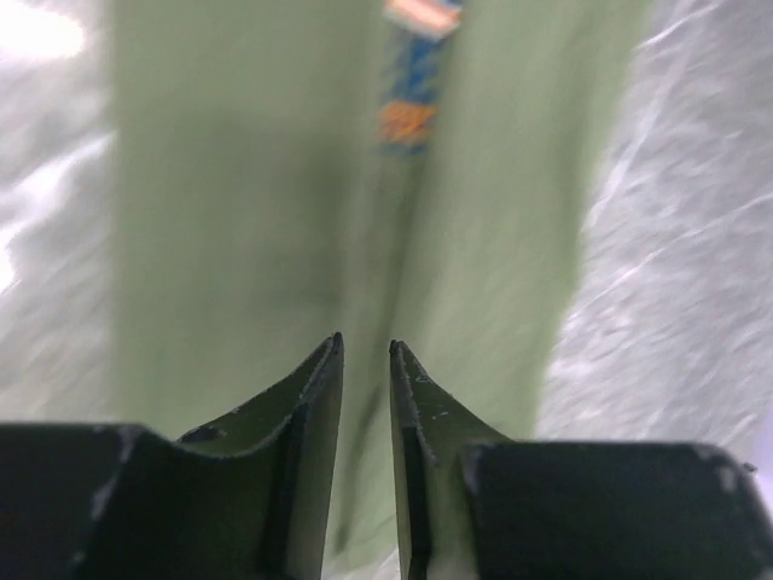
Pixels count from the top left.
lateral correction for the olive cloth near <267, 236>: Left
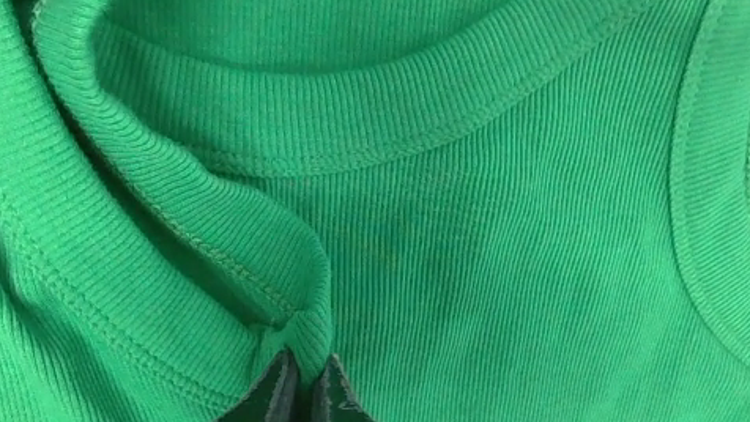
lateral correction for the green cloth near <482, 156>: Right
